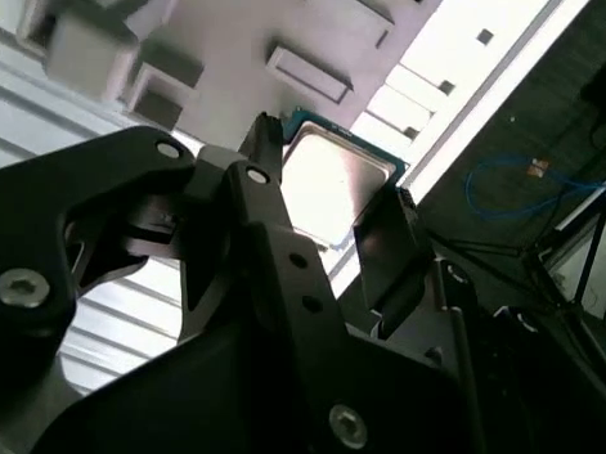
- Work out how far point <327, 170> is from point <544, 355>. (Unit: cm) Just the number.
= 7.2
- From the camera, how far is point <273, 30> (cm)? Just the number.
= 31.8
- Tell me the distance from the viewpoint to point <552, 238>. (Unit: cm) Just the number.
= 131.9
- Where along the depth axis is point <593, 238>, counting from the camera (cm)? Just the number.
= 120.1
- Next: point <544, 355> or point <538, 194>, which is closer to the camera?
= point <544, 355>
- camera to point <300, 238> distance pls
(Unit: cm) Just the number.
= 9.5
